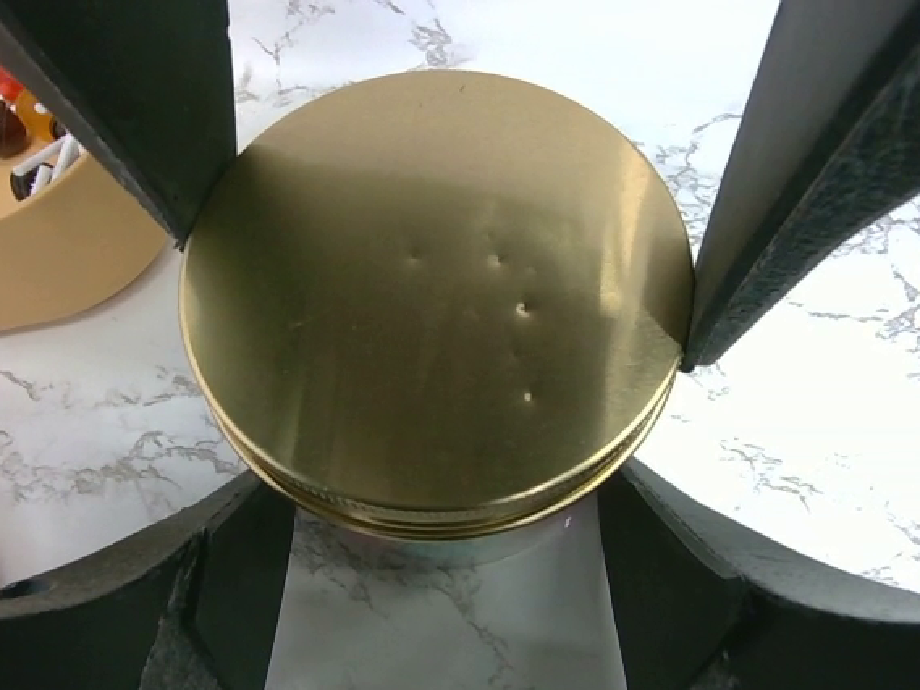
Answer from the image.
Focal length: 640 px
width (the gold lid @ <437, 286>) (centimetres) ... 7.7
